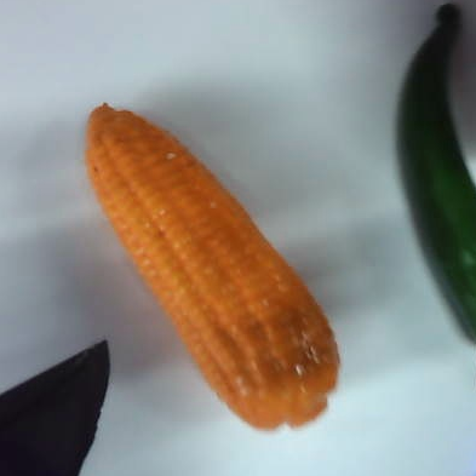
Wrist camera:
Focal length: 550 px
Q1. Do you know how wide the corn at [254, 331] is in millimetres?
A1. About 42 millimeters.

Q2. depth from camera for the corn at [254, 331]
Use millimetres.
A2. About 178 millimeters.

